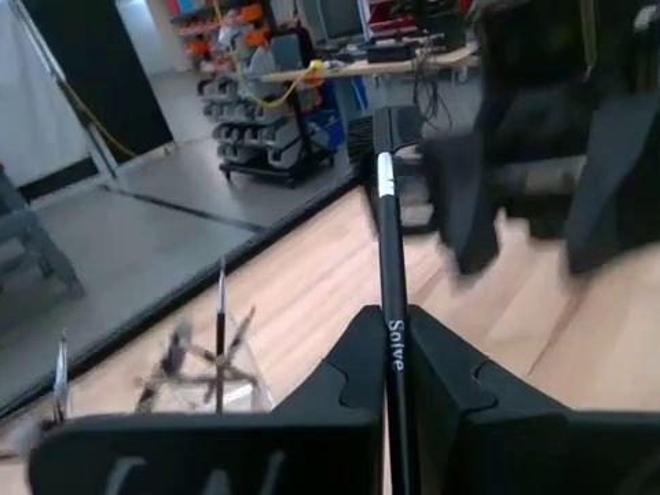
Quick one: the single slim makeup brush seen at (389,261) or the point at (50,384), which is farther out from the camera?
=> The point at (50,384)
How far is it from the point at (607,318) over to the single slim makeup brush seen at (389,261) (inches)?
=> 13.2 inches
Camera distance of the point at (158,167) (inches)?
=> 179.3 inches
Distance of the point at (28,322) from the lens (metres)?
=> 2.441 metres
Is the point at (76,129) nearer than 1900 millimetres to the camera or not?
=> No
